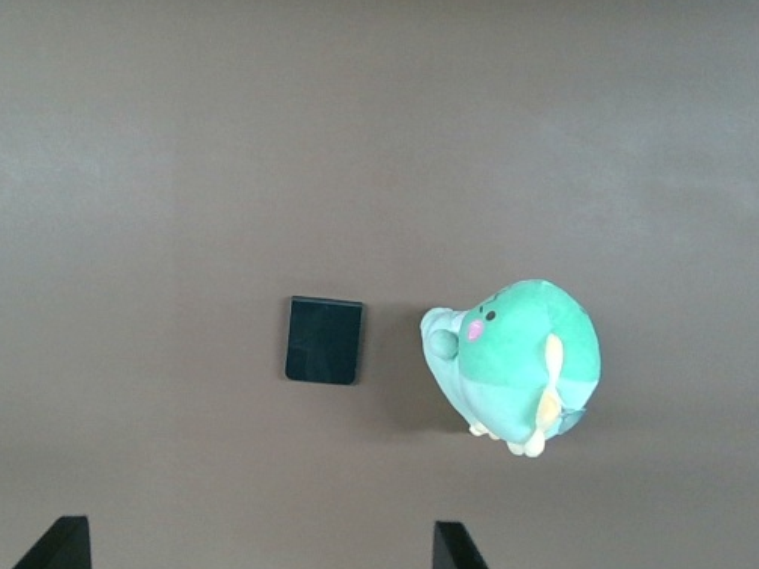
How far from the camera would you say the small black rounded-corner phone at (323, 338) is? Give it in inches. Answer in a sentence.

The distance from the camera to the small black rounded-corner phone at (323, 338) comes out to 23.5 inches.

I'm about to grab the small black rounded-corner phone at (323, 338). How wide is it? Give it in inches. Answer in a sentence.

In reality, the small black rounded-corner phone at (323, 338) is 3.0 inches wide.

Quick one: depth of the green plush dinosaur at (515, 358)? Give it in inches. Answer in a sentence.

The depth at the green plush dinosaur at (515, 358) is 16.6 inches.

